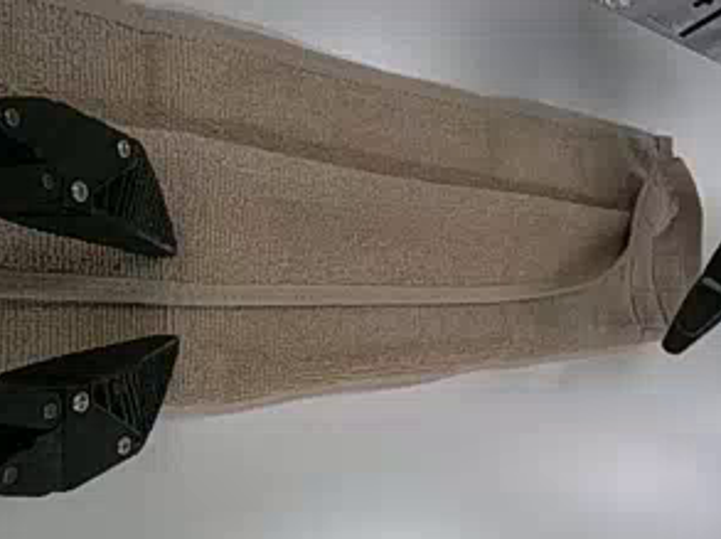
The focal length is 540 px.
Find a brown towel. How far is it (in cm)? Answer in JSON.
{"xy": [436, 230], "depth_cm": 28.7}
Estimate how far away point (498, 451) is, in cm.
33.6
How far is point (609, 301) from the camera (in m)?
0.38
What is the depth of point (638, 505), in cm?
43.9
